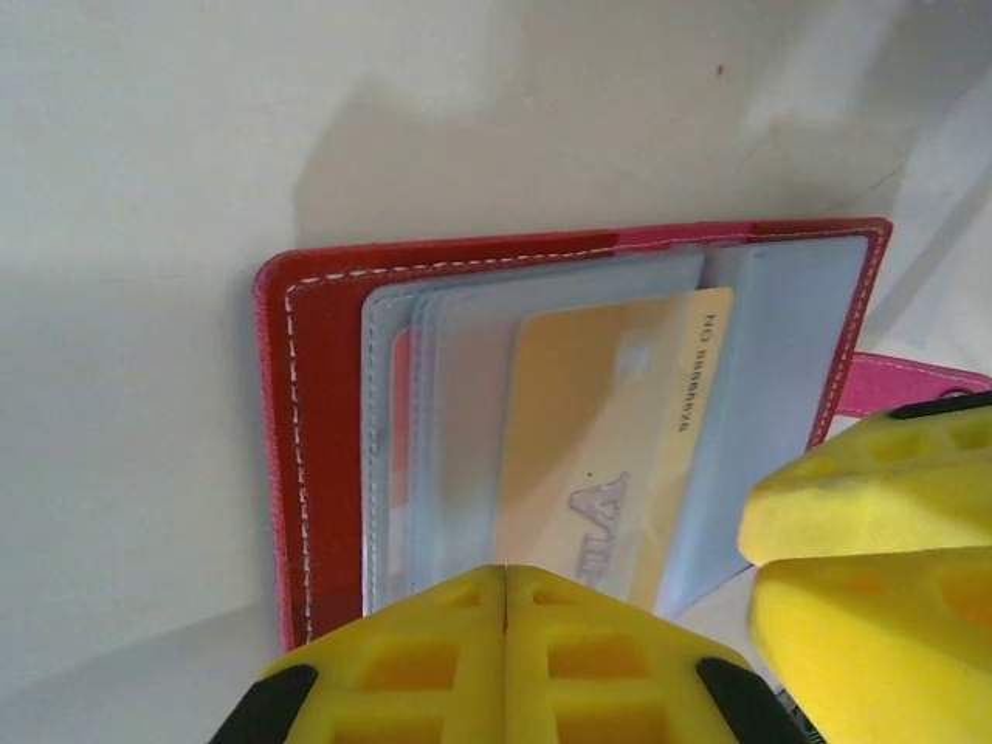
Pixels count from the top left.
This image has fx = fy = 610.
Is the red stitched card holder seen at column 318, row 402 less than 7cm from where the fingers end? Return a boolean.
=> true
